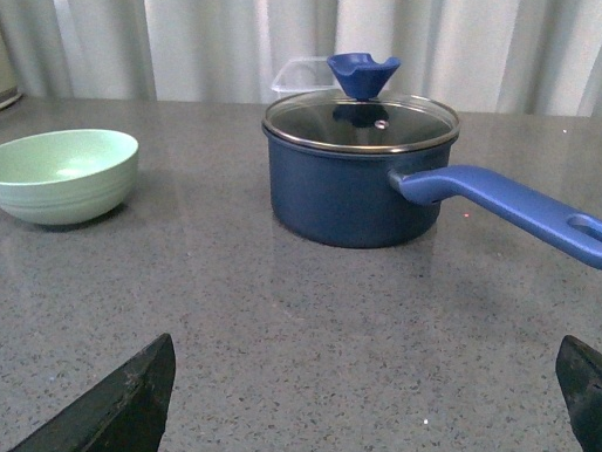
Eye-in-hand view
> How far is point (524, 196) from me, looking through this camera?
257 millimetres
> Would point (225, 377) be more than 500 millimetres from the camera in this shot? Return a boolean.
False
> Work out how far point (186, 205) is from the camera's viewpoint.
469 millimetres
